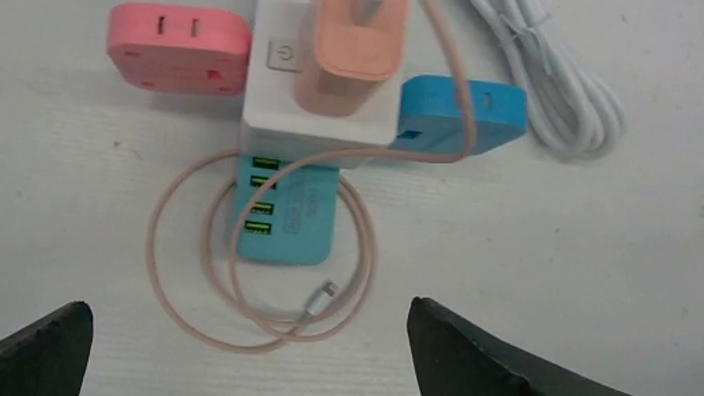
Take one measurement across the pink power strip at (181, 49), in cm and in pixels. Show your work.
Physical size ≈ 5.3 cm
Opposite edges: (108, 43), (248, 55)
Apparent size = √((248 − 108)² + (55 − 43)²) = 141 px
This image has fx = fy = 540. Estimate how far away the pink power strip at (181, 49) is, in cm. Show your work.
Distance from the camera = focal length × physical size / apparent size = 540 × 5.3 / 141 = 20.3 cm
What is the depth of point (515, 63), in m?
0.309
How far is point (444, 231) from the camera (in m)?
0.309
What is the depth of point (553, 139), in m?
0.315
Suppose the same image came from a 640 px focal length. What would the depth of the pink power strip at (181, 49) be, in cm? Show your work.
Distance from the camera = focal length × physical size / apparent size = 640 × 5.3 / 141 = 24.1 cm
